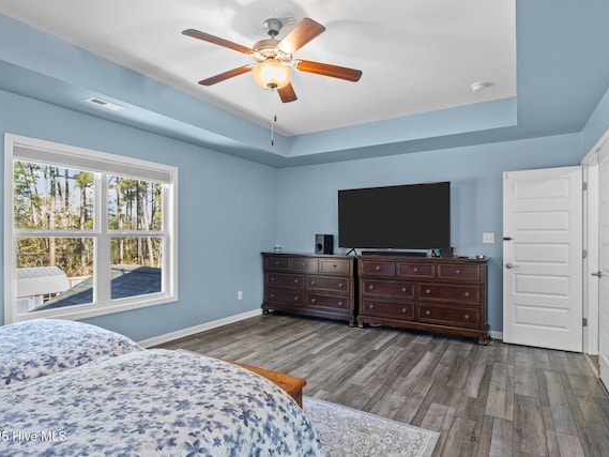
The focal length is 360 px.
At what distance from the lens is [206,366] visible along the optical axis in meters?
1.47

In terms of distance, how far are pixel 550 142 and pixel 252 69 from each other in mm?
3426

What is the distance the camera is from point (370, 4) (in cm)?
219

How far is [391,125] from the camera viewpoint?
4.25 meters

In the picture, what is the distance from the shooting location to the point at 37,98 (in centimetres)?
300

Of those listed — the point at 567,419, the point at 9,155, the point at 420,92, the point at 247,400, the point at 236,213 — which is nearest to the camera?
the point at 247,400

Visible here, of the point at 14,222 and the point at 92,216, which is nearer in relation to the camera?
the point at 14,222

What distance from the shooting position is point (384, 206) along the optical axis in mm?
4668

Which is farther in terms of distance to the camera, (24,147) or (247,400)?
(24,147)

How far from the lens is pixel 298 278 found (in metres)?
5.08

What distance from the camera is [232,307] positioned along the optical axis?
194 inches

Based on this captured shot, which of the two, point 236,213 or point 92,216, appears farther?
point 236,213

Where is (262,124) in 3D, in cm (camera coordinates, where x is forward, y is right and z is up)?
(457, -53, 132)

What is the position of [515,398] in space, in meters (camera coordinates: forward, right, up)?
(2.57, 1.53, -1.23)

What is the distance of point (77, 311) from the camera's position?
10.9 ft

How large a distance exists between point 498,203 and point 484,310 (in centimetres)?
128

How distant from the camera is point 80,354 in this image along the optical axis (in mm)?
1762

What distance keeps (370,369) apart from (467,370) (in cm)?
84

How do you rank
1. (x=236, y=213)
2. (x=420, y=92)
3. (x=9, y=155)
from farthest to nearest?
(x=236, y=213)
(x=420, y=92)
(x=9, y=155)

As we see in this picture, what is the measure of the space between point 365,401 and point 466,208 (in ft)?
9.27

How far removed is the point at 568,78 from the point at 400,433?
268cm

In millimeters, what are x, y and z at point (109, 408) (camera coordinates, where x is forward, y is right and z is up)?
(1126, -604, -558)

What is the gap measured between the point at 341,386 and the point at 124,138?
3140 mm
